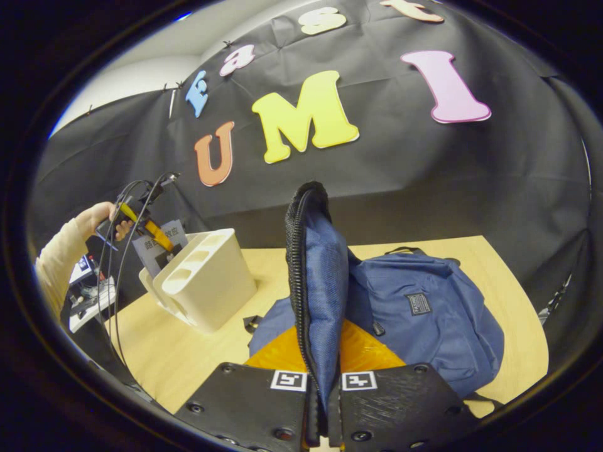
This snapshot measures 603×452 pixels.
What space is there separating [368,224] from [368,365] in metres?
0.588

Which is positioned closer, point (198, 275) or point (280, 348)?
point (280, 348)

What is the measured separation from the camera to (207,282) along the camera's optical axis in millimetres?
389

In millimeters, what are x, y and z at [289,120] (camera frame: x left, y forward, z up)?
(52, 672, 443)

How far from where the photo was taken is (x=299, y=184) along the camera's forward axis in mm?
718

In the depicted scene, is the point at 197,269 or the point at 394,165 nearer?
the point at 197,269

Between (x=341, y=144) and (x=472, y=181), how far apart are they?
1.357 feet

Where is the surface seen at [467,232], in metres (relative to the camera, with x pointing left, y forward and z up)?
(-0.500, 0.481, -0.008)

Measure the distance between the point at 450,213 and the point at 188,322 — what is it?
0.794 metres

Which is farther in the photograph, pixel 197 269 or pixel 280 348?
pixel 197 269

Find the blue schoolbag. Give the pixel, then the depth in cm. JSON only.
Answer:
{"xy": [426, 313], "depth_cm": 24.8}

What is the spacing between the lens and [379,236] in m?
0.620

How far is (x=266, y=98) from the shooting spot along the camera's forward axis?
69.1 cm

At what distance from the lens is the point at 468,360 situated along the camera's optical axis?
0.431 ft

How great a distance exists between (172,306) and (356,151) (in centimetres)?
72.5

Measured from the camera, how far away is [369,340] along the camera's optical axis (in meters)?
0.091

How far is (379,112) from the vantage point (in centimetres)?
50.0

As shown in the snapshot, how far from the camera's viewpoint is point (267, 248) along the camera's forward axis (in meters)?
0.889
